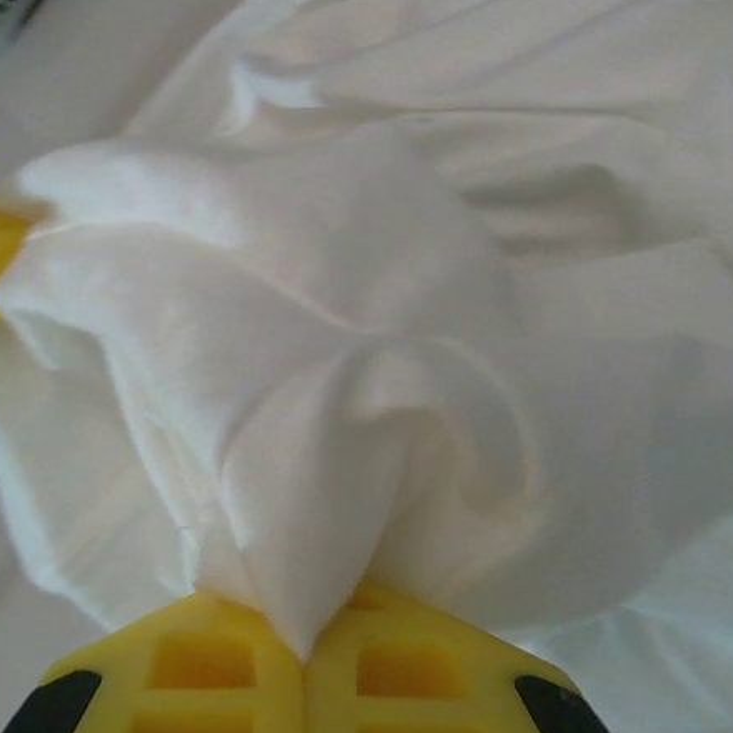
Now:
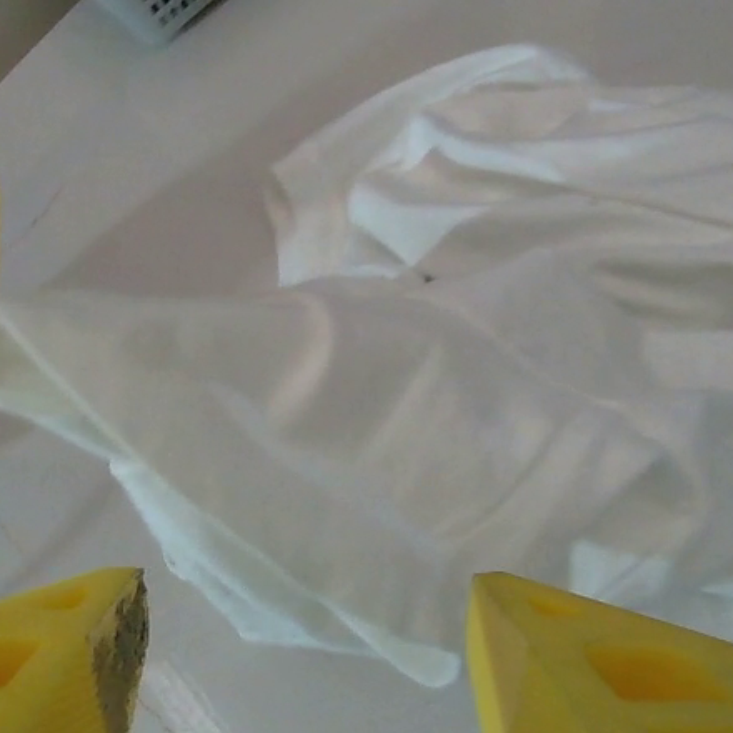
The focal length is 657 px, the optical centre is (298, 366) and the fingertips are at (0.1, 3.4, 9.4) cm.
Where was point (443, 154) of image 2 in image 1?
[272, 102]
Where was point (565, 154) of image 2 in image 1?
[400, 61]
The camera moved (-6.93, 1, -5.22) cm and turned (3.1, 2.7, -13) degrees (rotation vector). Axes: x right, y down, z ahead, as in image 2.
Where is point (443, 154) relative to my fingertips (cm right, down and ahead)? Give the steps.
In image 1: (272, 102)
Lens distortion: small
With the camera's turn undone = (272, 102) rotated by (-3.1, -2.7, 13) degrees = (297, 139)
Parallax in x = 297 - 443 = -146 px
Pixels from centre = 297 - 298 = -1 px
Depth = (focal length * move right - pixels from centre * move ahead) / parallax = (657 * (-6.93) - (-1) * (-5.22)) / (-146) = (-4553.01 - 5.22) / (-146) = -4558.23 / (-146) = 31.2 cm
Right of the camera: about 7.0 cm
Down from the camera: about -10.2 cm
From the fingertips = (right, down, depth) - fingertips = (7.0, -10.2, 31.2) - (0.1, 3.4, 9.4) = (6.9, -13.6, 21.8) cm
Is that point where the fingertips would close? no
